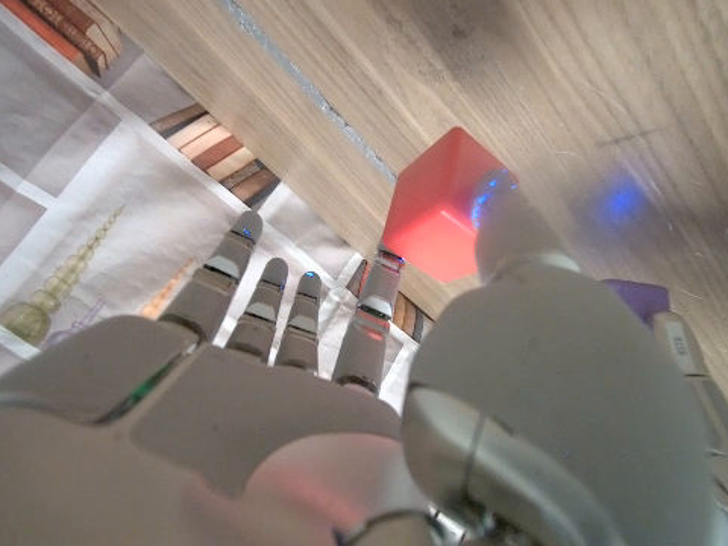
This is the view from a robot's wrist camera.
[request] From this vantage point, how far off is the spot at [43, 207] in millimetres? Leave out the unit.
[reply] 424
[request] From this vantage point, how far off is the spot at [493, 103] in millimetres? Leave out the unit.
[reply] 210
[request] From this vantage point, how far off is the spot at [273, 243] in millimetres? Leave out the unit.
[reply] 549
